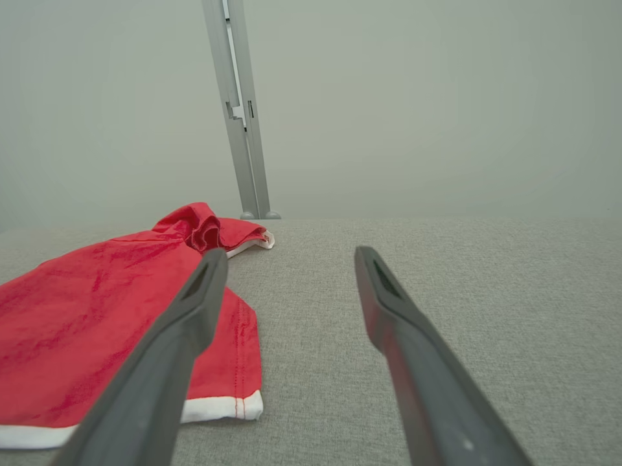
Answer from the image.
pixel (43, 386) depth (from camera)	21.3 cm
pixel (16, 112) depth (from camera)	74.1 cm
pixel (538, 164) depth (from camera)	67.5 cm
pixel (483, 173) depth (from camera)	69.6 cm
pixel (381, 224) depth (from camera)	44.2 cm
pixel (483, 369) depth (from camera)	23.2 cm
